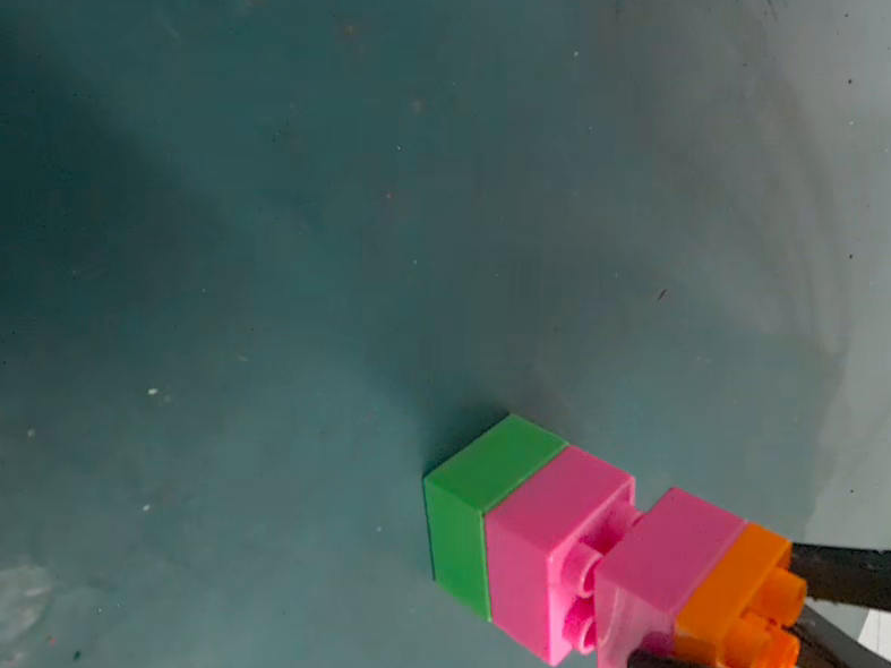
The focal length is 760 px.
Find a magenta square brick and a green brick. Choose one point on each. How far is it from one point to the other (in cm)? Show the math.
Magenta square brick: pixel (563, 519), depth ≈ 16.3 cm
Green brick: pixel (511, 453), depth ≈ 18.1 cm
Gap in the image plane ≈ 1.5 cm
Depth gap = 18.1 − 16.3 = 1.8 cm
Total distance = √(gap in the image plane² + depth gap²) = √(1.5² + 1.8²) = 2.3 cm
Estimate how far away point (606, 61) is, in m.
0.185
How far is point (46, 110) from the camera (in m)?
0.098
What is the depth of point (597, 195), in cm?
19.7
